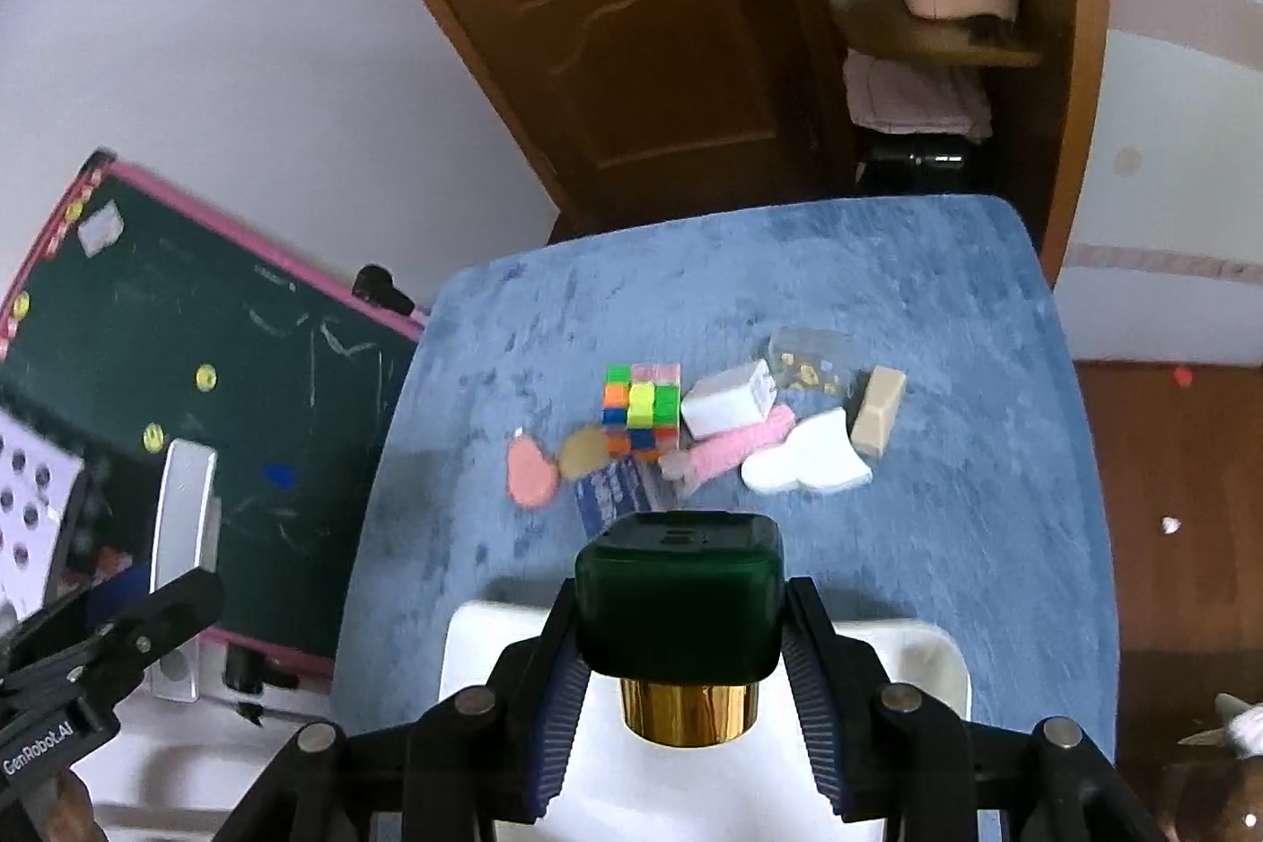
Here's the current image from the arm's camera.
[request] If the image were flipped left-to-right, on which side of the puzzle cube at (x=644, y=393) would the beige block at (x=872, y=425) be, right or left?
(A) left (B) right
[reply] A
[request] If something is placed just left of the puzzle cube at (x=644, y=393) in the picture, is it on the side of the puzzle cube at (x=644, y=393) that faces the beige block at (x=872, y=425)?
(A) yes (B) no
[reply] B
